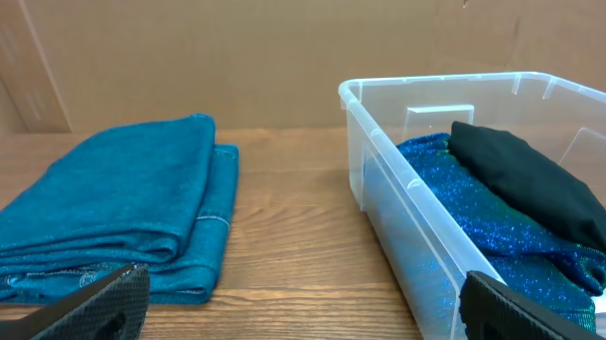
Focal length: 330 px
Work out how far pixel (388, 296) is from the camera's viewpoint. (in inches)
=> Approximately 11.3 inches
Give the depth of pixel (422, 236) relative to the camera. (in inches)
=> Approximately 8.5 inches
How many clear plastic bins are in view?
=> one
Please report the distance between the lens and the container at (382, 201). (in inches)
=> Approximately 11.9 inches
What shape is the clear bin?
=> rectangular with rounded corners
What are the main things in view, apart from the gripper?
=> folded teal cloth, clear plastic bin, dark blue and black fabrics, wooden surface
